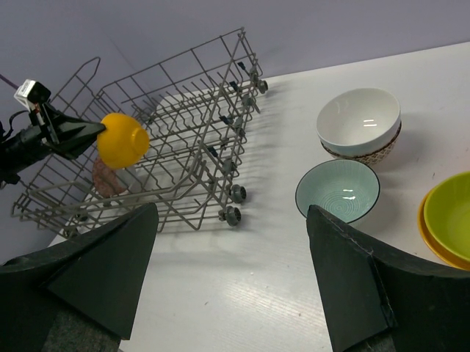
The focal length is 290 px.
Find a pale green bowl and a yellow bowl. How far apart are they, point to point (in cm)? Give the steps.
Pale green bowl: pixel (343, 186), depth ≈ 41.5 cm
Yellow bowl: pixel (448, 203), depth ≈ 32.8 cm
Difference in the image plane ≈ 9.2 cm
Depth difference = 41.5 − 32.8 = 8.7 cm
Total distance = √(difference in the image plane² + depth difference²) = √(9.2² + 8.7²) = 12.7 cm
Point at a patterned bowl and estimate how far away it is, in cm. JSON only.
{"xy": [371, 159], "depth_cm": 40.8}
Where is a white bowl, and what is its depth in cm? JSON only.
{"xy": [360, 121], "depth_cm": 44.7}
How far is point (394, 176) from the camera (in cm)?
42.6
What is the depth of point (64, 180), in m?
0.82
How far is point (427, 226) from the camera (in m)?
0.30
